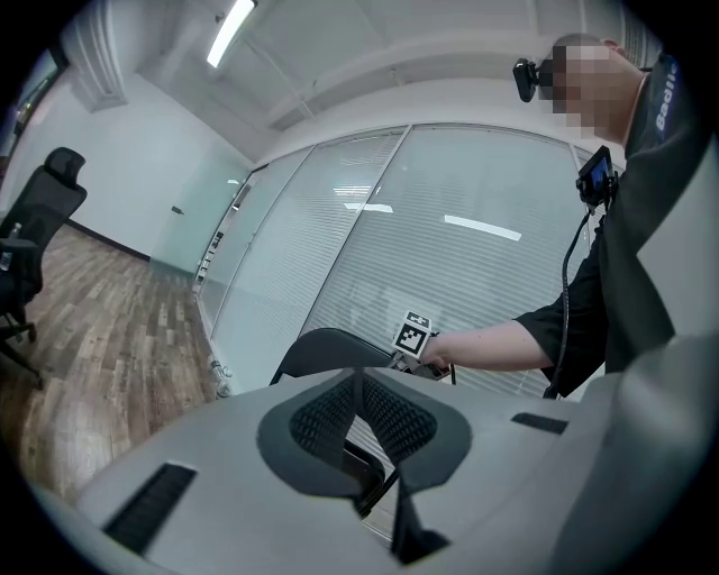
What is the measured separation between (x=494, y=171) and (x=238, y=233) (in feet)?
7.770

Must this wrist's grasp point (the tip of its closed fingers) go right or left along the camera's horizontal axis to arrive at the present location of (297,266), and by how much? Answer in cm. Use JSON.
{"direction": "left", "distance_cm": 40.1}

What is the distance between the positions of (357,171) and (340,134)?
841mm

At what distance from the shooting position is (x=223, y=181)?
7.487ft

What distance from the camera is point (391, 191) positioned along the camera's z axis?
0.851 metres

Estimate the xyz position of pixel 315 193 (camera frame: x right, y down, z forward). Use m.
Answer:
(-0.350, -0.726, 1.173)

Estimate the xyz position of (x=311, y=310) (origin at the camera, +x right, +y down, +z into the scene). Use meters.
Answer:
(-0.254, 0.115, 0.852)

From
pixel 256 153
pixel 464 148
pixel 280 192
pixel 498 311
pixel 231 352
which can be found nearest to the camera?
pixel 498 311

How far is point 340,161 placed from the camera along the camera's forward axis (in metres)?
1.178

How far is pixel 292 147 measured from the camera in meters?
1.849

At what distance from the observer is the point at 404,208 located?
2.566ft

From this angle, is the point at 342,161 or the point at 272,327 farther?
the point at 342,161

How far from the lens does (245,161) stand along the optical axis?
2.430 metres

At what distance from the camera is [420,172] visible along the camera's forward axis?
806 mm

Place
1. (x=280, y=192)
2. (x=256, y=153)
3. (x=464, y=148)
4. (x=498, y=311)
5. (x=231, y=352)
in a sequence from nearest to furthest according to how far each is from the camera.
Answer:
(x=498, y=311) < (x=464, y=148) < (x=231, y=352) < (x=280, y=192) < (x=256, y=153)

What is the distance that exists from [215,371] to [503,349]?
1747 millimetres

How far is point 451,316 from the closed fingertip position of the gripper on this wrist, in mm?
561

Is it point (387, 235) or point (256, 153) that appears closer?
point (387, 235)

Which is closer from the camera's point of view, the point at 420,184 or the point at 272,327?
the point at 420,184

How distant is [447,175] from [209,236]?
12.246ft

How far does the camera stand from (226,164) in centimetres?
219.6

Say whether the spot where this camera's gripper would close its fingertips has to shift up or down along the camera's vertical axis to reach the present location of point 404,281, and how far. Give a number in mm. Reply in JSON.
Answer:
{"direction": "up", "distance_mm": 82}

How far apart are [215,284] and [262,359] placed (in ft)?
4.607

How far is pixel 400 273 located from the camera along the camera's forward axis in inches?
27.58

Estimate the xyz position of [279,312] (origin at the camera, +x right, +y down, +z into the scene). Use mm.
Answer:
(-493, 148, 958)

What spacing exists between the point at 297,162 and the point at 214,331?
202.4cm

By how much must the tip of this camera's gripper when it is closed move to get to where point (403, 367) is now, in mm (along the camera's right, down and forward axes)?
(90, 128, 248)
